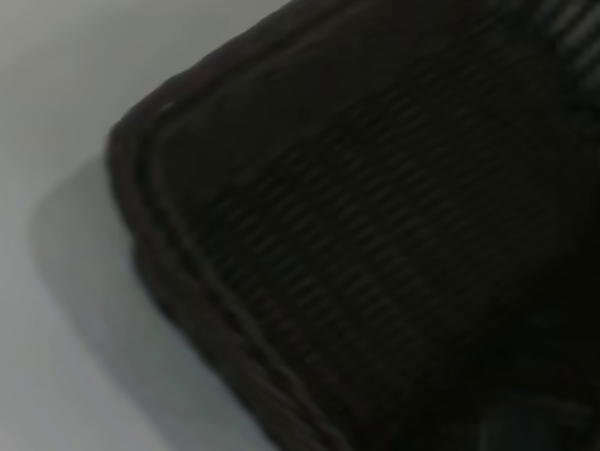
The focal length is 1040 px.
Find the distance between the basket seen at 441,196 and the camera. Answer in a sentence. The picture puts the basket seen at 441,196 at a depth of 49.3 centimeters.
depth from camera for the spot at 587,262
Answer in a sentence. In this image, the depth of the spot at 587,262 is roughly 50.6 centimeters.
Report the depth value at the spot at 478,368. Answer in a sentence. From the viewpoint of this photo, the spot at 478,368 is 46.5 centimeters away.
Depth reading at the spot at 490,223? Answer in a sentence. In camera coordinates, the spot at 490,223 has a depth of 49.8 centimeters.
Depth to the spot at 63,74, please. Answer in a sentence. As far as I can tell, the spot at 63,74 is 47.5 centimeters from the camera.
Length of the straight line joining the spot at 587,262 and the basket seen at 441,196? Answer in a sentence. Going straight from the spot at 587,262 to the basket seen at 441,196 covers 8.1 centimeters.
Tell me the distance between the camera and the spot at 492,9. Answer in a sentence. The spot at 492,9 is at a depth of 53.4 centimeters.
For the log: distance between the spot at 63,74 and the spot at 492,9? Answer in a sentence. The real-world distance between the spot at 63,74 and the spot at 492,9 is approximately 21.7 centimeters.
